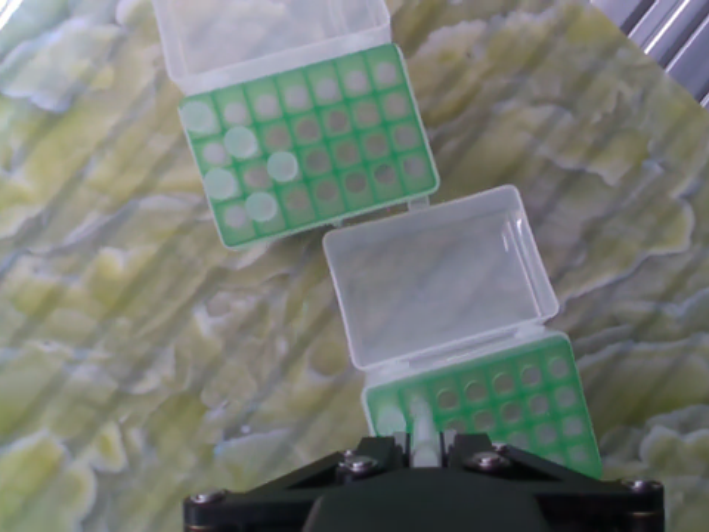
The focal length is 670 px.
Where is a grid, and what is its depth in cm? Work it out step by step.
Location: (309, 145)
Edge pixels: (203, 175), (418, 117)
Span in pixels = √((418 − 203)² + (175 − 117)²) = 223 px
True span ≈ 11.9 cm
Distance = focal length × true span ÷ span in pixels = 670 × 11.9 ÷ 223 = 35.8 cm
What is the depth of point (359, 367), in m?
0.493
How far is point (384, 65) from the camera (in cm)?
36.4
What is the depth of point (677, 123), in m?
0.523
